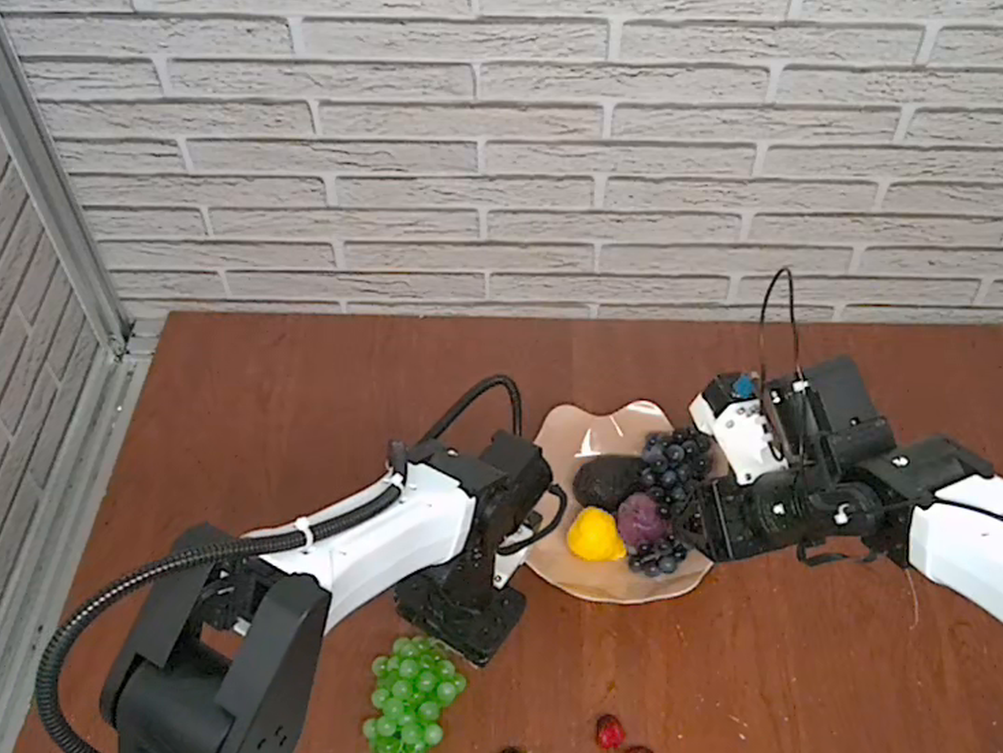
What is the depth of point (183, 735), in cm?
51.1
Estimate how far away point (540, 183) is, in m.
1.128
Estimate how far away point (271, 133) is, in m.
1.072
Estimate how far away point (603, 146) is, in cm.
109.1
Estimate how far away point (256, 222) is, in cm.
116.2
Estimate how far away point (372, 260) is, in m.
1.200
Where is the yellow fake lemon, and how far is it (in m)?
(593, 532), 0.999 m
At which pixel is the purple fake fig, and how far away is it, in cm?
(640, 518), 100.1 cm
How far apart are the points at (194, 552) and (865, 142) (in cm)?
86.4
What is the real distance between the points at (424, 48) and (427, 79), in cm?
3.4
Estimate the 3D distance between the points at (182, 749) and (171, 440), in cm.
68.0
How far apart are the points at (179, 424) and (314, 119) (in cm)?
37.9
